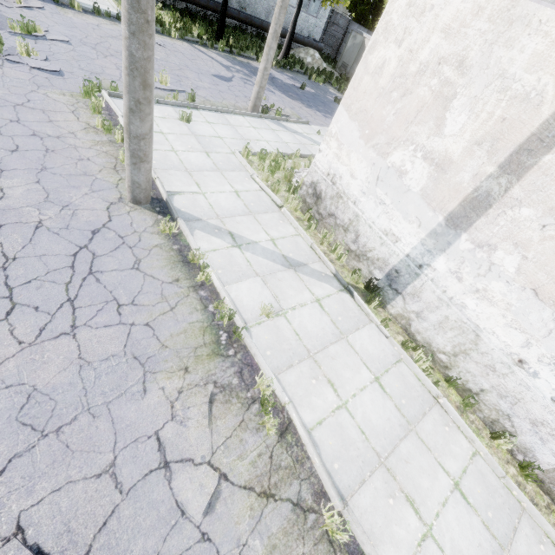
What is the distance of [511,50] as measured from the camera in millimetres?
4211

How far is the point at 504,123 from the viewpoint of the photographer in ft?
14.6

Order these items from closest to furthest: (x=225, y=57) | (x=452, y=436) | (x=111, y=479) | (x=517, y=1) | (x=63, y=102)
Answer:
1. (x=111, y=479)
2. (x=517, y=1)
3. (x=452, y=436)
4. (x=63, y=102)
5. (x=225, y=57)

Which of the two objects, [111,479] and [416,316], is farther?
[416,316]

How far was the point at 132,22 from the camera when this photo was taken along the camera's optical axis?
13.1 feet

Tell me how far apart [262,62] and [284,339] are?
1138cm

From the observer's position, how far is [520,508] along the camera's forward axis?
482cm

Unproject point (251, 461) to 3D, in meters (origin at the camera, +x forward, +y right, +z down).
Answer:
(3.86, -0.37, 2.56)

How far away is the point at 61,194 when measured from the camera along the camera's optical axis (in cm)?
566

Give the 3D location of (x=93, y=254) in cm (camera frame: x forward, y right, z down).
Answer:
(505, -335, -42)

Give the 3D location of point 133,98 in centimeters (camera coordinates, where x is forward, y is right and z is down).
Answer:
(470, -245, -303)

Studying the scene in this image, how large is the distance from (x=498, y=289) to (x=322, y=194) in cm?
459

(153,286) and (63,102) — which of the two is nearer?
(153,286)

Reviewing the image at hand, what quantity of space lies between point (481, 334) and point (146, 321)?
6196 mm

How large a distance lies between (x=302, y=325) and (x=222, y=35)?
70.2ft

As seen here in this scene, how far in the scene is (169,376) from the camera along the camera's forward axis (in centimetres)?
418

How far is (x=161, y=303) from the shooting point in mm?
4902

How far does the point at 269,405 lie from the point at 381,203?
16.2 ft

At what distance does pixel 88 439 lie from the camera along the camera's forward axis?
3.41 meters

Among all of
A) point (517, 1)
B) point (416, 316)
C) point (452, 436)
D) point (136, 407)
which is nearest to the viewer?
point (136, 407)

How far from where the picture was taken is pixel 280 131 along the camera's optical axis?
12.1 meters

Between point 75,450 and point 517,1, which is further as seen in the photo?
point 517,1

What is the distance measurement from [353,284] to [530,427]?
4244 mm
